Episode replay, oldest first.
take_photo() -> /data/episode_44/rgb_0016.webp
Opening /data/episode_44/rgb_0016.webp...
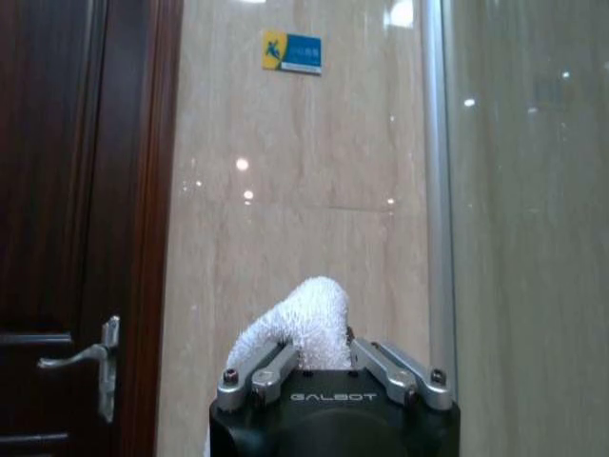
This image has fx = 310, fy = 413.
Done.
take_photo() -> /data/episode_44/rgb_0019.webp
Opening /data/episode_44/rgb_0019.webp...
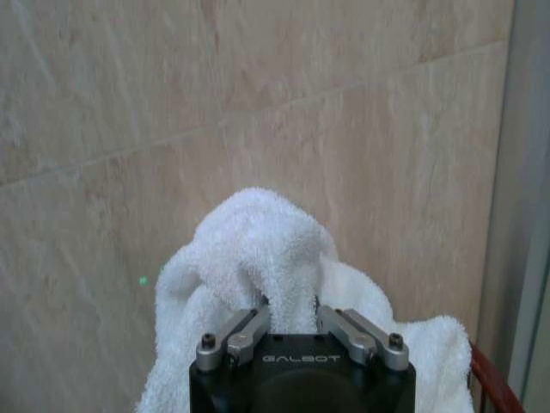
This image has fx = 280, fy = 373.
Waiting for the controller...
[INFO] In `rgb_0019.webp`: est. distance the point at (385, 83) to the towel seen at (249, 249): 15.3 cm.
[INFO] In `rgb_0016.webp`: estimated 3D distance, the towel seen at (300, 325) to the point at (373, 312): 45.8 cm.
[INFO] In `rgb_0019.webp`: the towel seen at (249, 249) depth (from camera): 18.4 cm.
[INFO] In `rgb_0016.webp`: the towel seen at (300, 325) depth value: 17.0 cm.
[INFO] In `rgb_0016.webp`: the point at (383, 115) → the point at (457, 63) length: 18.0 cm.
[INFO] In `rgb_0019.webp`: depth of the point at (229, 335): 13.9 cm.
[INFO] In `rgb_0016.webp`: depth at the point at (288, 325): 17.1 cm.
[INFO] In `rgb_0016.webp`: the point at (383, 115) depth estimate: 64.9 cm.
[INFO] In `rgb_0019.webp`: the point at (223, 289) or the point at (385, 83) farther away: The point at (385, 83).
